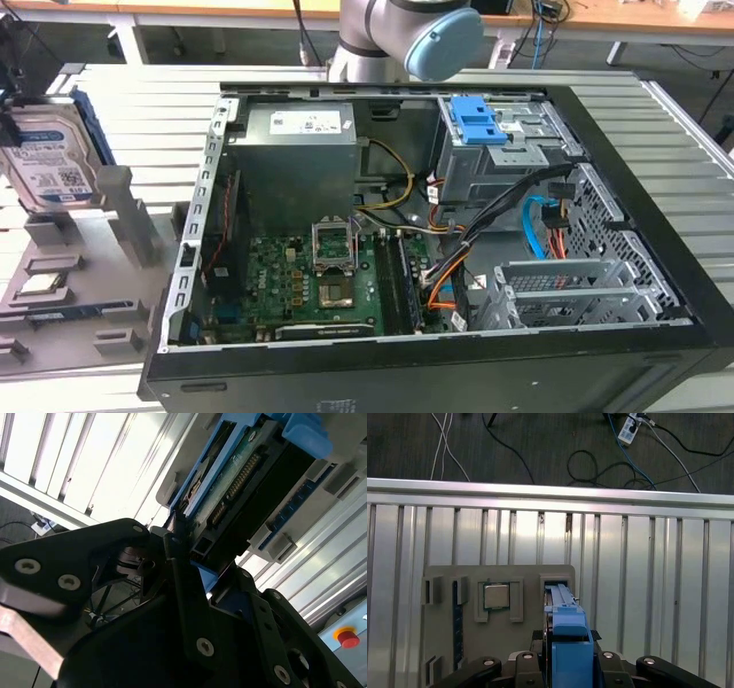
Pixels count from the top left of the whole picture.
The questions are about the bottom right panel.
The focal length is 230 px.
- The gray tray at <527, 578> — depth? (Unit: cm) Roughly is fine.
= 31
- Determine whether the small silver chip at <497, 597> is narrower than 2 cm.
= no
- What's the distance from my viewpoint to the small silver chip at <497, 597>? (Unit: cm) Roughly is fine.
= 30
